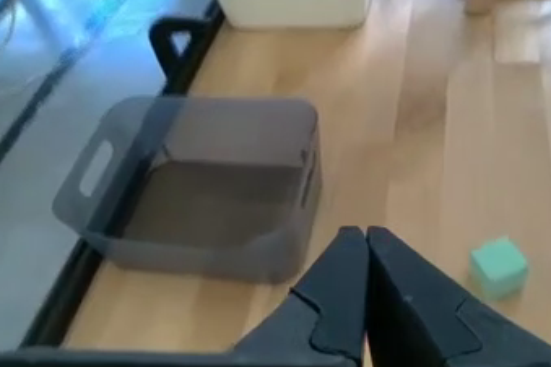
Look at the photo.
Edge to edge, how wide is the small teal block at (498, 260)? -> 3.6 cm
